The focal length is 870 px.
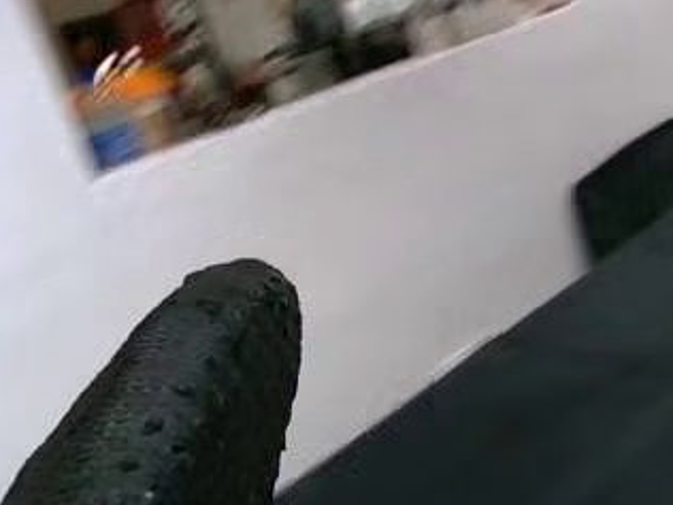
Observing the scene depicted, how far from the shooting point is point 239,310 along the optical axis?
85mm

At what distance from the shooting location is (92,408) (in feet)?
0.24

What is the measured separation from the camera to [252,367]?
0.272ft

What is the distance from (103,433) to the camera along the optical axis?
0.225 feet

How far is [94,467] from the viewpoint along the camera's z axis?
66 millimetres

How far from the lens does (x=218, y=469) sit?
7.2 cm

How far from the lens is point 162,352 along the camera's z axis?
7.8cm

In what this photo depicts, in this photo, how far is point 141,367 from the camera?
75 millimetres

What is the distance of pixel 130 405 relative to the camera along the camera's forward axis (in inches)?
2.79
